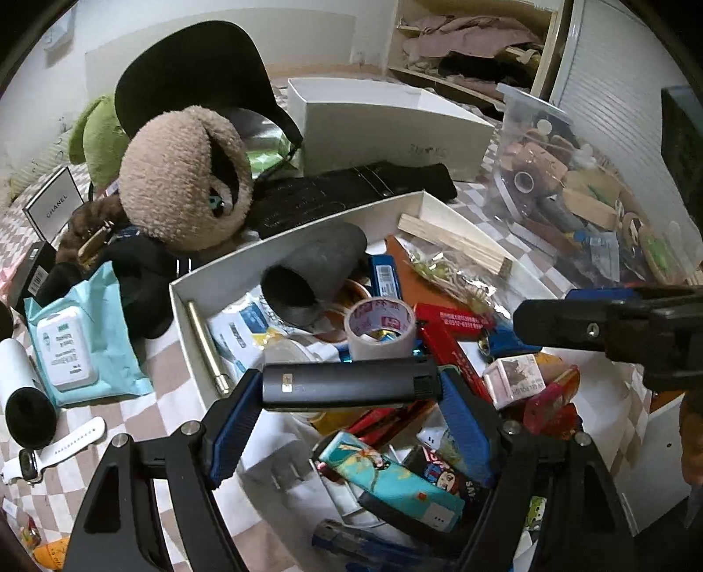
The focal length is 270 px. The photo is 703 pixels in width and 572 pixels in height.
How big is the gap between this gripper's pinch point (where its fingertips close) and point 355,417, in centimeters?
4.1

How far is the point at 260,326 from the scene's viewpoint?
0.181 metres

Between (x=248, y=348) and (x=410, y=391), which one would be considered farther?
(x=248, y=348)

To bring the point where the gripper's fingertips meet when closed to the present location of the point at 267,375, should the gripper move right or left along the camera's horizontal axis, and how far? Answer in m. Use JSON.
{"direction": "left", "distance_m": 0.034}

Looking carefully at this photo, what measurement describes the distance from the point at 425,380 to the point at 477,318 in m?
0.111

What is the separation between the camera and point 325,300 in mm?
166

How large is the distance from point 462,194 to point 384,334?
0.325m

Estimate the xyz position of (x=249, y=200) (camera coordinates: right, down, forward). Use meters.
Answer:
(-0.107, -0.109, 0.262)

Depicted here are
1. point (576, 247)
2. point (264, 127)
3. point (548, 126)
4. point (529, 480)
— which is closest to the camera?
point (529, 480)

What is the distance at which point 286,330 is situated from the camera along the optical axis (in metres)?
0.181

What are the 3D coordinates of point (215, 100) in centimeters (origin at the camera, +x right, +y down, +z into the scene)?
(-15.4, -23.1, 21.8)

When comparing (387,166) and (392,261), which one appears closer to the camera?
(392,261)

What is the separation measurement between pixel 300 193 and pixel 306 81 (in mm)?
333

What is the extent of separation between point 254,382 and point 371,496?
0.082m

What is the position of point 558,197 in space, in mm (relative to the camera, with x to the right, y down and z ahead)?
(274, -136, 255)

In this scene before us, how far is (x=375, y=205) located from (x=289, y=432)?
0.209m

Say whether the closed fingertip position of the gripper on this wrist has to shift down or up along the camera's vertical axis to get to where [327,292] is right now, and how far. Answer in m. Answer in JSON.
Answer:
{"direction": "up", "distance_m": 0.040}

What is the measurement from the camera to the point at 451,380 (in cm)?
10.0

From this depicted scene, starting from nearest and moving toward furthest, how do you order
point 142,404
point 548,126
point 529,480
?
point 529,480, point 142,404, point 548,126

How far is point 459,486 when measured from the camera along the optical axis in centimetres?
11.8

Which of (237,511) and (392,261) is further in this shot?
(392,261)

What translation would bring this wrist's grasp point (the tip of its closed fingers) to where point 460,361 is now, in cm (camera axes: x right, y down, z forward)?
(7.0, 0.3, 2.7)

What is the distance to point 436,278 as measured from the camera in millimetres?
208

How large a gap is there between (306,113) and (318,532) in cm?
39.1

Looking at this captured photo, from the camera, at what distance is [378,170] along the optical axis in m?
0.326

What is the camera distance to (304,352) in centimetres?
14.6

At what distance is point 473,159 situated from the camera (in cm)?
37.7
